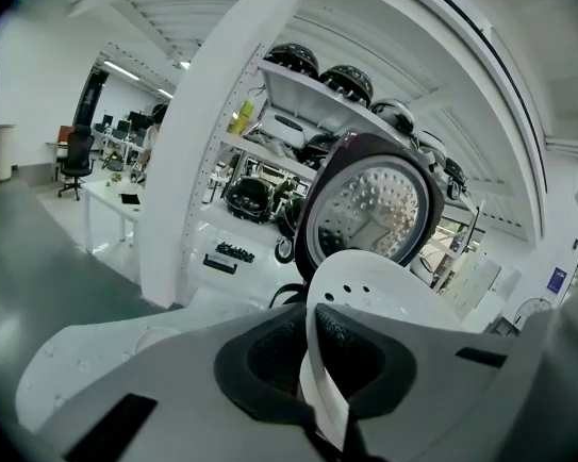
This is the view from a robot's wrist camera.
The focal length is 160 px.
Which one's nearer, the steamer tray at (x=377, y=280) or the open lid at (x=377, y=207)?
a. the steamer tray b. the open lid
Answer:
a
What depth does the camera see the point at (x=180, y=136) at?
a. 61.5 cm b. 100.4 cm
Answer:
a
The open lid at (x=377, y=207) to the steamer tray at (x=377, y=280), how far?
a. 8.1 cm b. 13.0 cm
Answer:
b
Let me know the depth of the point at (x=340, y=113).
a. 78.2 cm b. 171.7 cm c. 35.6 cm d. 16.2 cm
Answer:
a
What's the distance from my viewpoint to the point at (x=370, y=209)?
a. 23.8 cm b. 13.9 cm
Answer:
a
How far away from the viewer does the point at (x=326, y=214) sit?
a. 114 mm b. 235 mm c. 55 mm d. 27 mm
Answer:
b
